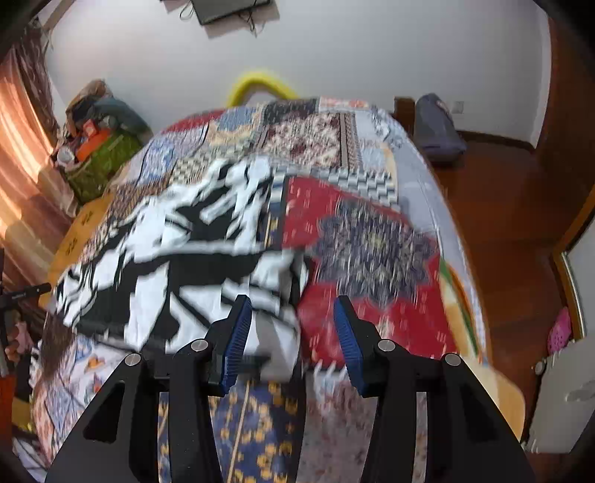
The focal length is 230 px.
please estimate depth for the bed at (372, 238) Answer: The distance between the lens and the bed at (372, 238) is 19.5 centimetres.
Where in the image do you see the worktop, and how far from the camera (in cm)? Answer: I don't see the worktop anywhere in the frame.
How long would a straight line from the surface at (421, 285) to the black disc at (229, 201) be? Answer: I can't see the black disc here.
